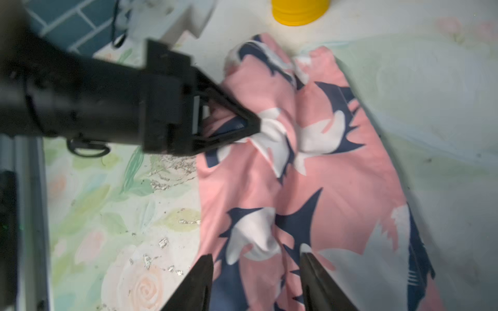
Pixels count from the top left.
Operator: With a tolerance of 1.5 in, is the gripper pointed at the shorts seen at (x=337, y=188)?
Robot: no
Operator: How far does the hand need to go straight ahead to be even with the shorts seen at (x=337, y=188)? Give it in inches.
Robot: 3.0 in
